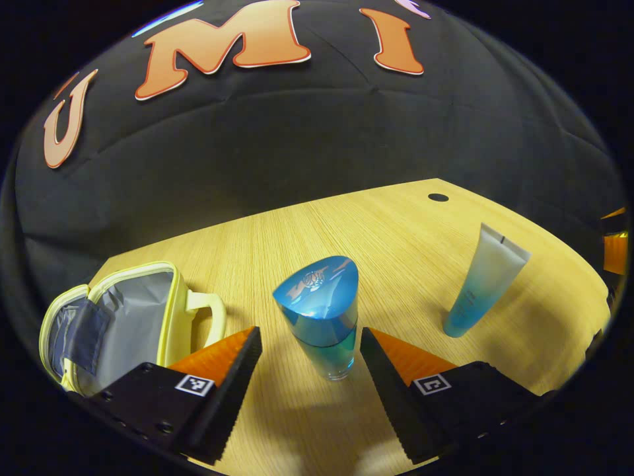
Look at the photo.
Prompt: For this image, is the camera closer to the pale tube near 483,281 or not, when compared with the wooden table near 364,231?
(A) Yes
(B) No
Response: A

Prompt: how far is the blue bottle near 321,314 from the wooden table near 364,231 in real life
(A) 18 centimetres
(B) 50 centimetres
(C) 30 centimetres
(D) 11 centimetres
Response: C

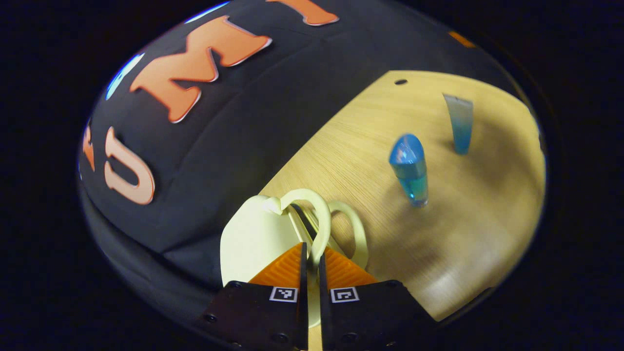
Prompt: For this image, is the camera closer to point 413,242 or not, when compared with point 221,116?
(A) Yes
(B) No
Response: A

Prompt: how far is point 323,152 from point 413,242 in real life
(A) 33 centimetres
(B) 19 centimetres
Response: A

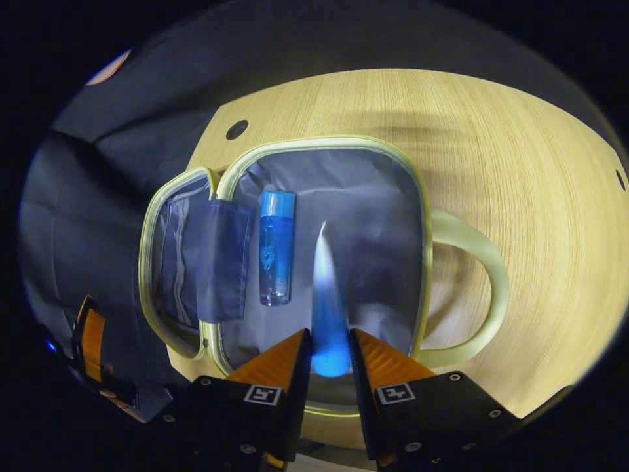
Prompt: For this image, is the camera closer to point 488,212 or not, when compared with point 238,132?
(A) Yes
(B) No
Response: A

Prompt: how far is point 289,295 from point 238,132 in real life
(A) 36 centimetres
(B) 23 centimetres
Response: A

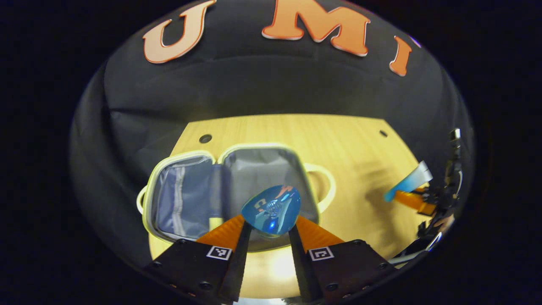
Prompt: For this image, is the camera closer to point 219,95 or not, when compared with the blue bottle near 271,210?
(A) Yes
(B) No
Response: B

Prompt: how far is the blue bottle near 271,210 from point 288,123 in real life
(A) 71 centimetres
(B) 99 centimetres
(C) 51 centimetres
Response: C

